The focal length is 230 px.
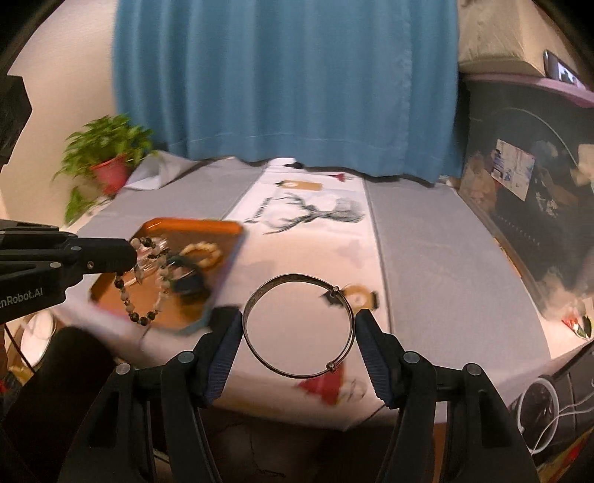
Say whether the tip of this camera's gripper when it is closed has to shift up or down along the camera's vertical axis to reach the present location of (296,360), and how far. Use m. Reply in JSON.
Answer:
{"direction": "down", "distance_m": 0.089}

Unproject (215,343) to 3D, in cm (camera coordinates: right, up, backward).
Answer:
(-3.5, -3.9, -8.7)

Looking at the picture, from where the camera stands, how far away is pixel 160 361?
0.740ft

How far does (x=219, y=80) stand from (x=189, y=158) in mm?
310

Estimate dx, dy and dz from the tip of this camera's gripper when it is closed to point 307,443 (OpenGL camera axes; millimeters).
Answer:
(9, -155, -40)

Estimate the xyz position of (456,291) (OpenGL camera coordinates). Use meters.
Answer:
(0.269, -0.067, -0.316)

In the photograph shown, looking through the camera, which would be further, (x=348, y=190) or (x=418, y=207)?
(x=348, y=190)

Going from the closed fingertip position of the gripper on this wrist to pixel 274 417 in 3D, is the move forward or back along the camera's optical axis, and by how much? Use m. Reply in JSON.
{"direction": "forward", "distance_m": 0.061}

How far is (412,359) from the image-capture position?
0.241 feet

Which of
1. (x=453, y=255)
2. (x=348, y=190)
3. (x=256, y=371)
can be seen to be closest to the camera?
(x=256, y=371)

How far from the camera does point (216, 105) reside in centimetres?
64.8

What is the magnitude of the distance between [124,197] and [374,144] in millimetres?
836

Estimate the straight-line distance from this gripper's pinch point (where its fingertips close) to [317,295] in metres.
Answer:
0.19

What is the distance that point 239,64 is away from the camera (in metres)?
0.54

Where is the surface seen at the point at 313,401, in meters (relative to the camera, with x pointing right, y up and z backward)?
(0.016, -0.158, -0.204)

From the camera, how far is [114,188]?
59.2cm

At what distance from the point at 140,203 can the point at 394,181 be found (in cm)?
81.4

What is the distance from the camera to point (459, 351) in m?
0.23

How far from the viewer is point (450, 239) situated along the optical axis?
434mm

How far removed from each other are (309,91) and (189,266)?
0.57 metres

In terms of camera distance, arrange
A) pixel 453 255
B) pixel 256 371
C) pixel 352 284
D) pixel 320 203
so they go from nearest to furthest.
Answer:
pixel 256 371 < pixel 352 284 < pixel 453 255 < pixel 320 203

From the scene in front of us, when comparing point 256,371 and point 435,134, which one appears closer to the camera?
point 256,371

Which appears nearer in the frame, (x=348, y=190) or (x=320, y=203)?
(x=320, y=203)

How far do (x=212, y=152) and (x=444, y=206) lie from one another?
0.81 m

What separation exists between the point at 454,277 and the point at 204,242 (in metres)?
0.47

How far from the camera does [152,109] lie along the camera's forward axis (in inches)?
24.62

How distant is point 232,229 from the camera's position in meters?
0.44
